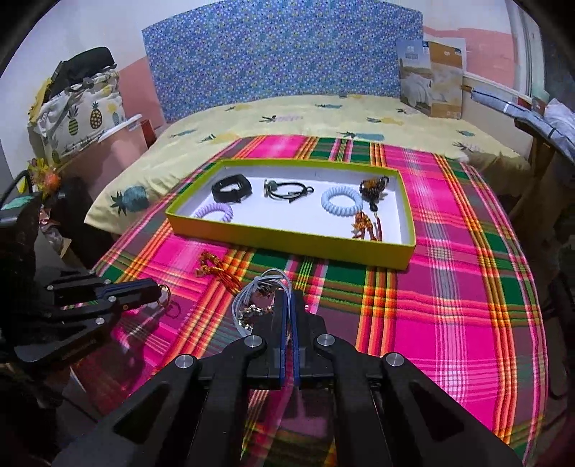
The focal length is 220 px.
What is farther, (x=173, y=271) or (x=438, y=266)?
(x=173, y=271)

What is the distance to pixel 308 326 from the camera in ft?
0.29

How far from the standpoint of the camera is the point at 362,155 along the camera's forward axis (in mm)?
381

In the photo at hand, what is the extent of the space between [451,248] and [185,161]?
71.9cm

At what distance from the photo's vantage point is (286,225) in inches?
9.94

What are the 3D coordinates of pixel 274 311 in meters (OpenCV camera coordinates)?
(-0.006, 0.034, 0.101)

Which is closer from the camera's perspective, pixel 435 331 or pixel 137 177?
pixel 435 331

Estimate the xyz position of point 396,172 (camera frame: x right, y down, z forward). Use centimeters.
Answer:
(15.2, -9.4, 26.7)

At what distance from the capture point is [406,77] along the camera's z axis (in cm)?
102.7

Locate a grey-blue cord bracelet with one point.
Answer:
(248, 289)

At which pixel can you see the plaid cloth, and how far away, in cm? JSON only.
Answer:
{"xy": [449, 287], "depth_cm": 17.1}

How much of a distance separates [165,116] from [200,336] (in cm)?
165.8

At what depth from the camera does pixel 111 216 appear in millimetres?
600

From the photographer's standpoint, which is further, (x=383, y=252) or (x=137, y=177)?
(x=137, y=177)

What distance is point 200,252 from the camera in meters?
0.24

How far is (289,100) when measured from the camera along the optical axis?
1.18m

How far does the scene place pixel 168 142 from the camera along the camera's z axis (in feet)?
2.88

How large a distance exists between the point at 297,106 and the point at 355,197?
1096mm

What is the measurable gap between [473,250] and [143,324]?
37.1 centimetres
